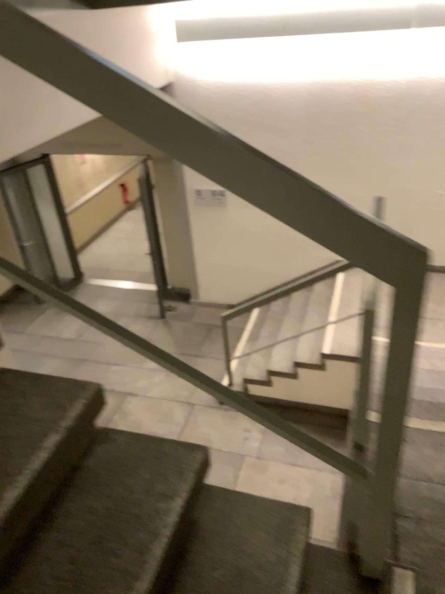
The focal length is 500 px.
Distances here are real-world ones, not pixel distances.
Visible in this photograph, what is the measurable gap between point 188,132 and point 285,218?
0.72 feet

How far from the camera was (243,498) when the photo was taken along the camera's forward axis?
53.2 inches

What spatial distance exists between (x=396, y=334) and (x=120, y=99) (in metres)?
0.64

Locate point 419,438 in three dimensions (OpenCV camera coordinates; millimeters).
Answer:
(771, 575, 1935)

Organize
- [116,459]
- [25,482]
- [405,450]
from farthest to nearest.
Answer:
1. [405,450]
2. [116,459]
3. [25,482]

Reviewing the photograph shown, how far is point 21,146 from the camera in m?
3.46

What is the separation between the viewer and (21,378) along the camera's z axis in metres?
1.40

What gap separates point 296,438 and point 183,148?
69cm

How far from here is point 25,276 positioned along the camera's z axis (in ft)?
3.90

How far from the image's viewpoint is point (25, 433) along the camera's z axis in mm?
1203

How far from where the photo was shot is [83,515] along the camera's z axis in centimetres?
116

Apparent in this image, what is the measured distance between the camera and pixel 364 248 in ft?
2.73

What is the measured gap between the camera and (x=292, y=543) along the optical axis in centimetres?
125

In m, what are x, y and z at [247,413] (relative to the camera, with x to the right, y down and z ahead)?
(0.06, 0.29, 1.17)

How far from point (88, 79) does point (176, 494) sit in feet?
3.12

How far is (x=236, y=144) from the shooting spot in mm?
824

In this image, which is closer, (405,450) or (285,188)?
(285,188)

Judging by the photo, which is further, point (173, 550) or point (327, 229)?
point (173, 550)

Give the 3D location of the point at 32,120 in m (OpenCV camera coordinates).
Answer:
(-1.33, -1.20, 3.51)

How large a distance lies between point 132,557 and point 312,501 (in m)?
3.59

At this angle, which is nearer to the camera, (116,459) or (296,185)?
(296,185)

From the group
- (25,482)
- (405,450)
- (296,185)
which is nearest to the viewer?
(296,185)

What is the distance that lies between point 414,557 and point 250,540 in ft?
2.18
